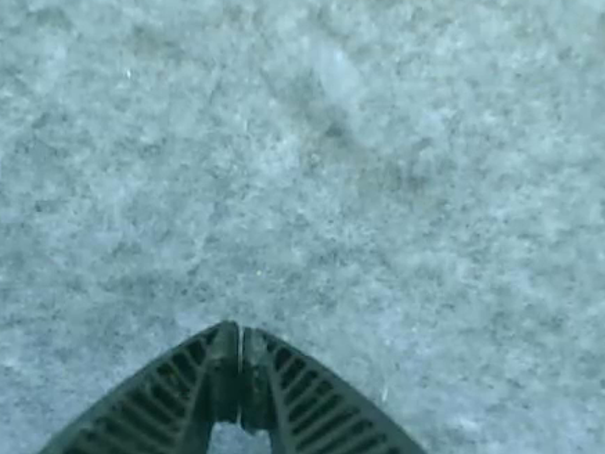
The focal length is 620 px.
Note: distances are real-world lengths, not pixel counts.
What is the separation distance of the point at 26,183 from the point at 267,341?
0.07m

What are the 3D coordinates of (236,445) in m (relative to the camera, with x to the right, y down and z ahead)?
(-0.014, 0.046, 0.132)

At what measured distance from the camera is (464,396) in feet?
0.44

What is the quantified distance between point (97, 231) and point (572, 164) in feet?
0.35

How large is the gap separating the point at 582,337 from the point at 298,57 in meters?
0.09

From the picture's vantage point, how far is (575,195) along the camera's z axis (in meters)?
0.14

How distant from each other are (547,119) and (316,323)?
7.0 cm

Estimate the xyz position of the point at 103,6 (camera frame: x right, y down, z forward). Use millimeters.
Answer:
(-47, -53, 147)

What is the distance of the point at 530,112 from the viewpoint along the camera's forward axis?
0.14 m

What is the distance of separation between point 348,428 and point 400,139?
71mm

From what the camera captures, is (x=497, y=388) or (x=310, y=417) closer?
(x=310, y=417)

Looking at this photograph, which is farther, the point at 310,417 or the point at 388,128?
the point at 388,128

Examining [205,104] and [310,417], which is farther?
[205,104]

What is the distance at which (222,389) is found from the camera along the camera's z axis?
0.11 m

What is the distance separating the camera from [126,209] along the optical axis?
14.0cm

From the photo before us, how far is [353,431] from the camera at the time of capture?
9.6cm

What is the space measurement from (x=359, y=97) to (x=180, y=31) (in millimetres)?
45

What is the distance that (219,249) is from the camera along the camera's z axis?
138mm

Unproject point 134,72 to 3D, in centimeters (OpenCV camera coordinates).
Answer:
(-3.9, -3.6, 14.5)

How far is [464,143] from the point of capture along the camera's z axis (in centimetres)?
14.3

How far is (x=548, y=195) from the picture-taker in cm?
14.1
